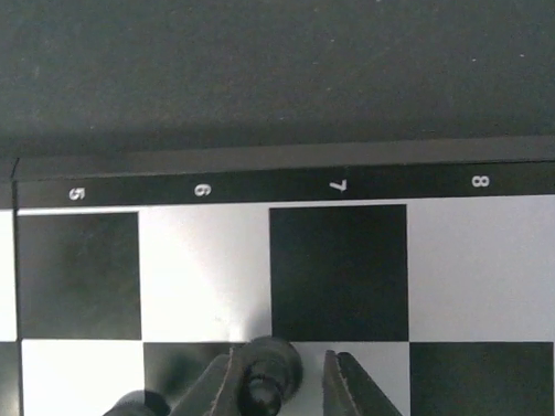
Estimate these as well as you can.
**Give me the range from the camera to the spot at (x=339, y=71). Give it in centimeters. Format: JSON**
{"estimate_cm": 11.6}

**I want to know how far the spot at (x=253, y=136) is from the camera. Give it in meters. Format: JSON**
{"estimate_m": 0.117}

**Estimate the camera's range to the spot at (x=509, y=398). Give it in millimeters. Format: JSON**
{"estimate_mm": 96}

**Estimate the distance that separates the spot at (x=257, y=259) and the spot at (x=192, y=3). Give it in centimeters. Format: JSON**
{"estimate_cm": 7.3}

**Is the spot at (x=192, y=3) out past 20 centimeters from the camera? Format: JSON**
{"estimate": false}

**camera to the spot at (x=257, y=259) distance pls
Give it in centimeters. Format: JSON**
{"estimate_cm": 10.1}

